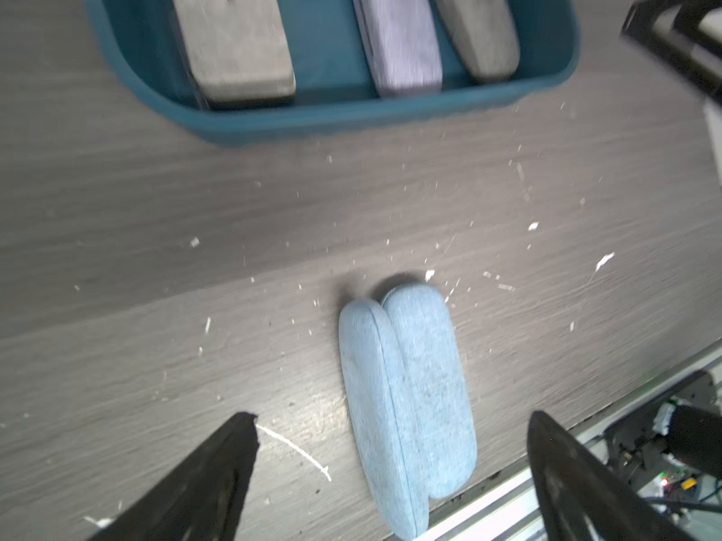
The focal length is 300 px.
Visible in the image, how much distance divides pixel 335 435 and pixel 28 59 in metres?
0.326

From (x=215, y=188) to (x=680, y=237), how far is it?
0.575 m

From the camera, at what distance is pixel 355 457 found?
256 millimetres

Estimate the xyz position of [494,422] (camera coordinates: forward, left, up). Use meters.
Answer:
(0.294, -0.133, -0.140)

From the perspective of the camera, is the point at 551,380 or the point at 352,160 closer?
the point at 352,160

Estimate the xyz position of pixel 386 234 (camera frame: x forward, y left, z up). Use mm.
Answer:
(273, -24, 31)

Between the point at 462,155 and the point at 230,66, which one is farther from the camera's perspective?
the point at 462,155

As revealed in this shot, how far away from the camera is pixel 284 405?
243 millimetres

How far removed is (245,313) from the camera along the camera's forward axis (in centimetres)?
23.8

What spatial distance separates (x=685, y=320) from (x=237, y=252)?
558mm

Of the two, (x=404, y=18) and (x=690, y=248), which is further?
(x=690, y=248)

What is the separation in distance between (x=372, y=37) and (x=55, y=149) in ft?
0.767

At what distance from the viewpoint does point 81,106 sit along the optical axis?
21.7 centimetres

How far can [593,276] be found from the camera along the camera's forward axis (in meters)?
0.340

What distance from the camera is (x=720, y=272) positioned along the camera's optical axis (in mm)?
410

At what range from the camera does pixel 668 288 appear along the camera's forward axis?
37.6cm

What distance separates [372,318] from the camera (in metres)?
0.215

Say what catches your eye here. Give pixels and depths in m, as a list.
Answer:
- flatter light blue case [431,389]: 0.239 m
- table [130,234]: 0.221 m
- narrower light blue case [376,421]: 0.211 m
